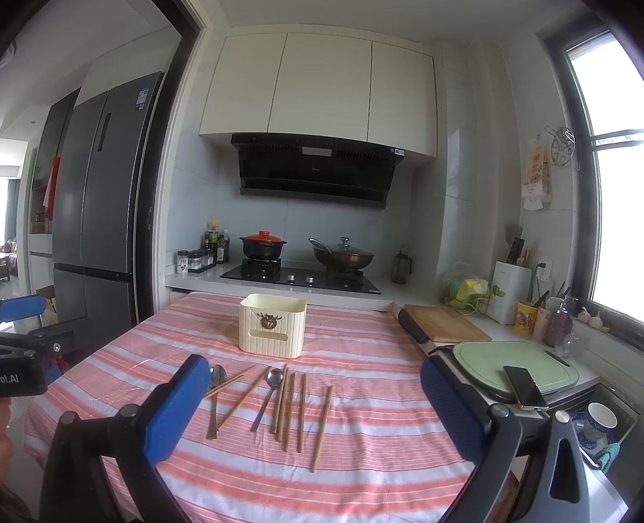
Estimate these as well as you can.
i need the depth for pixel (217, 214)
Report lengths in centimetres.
Estimated at 156 cm.
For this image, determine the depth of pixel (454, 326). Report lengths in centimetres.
It's roughly 73 cm from the lens.
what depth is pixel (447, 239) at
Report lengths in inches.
44 in from the camera.
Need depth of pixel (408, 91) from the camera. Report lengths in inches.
Roughly 45 in from the viewpoint.
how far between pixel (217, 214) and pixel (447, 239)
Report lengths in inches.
Somewhere around 54 in.
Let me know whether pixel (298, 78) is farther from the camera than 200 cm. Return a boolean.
false
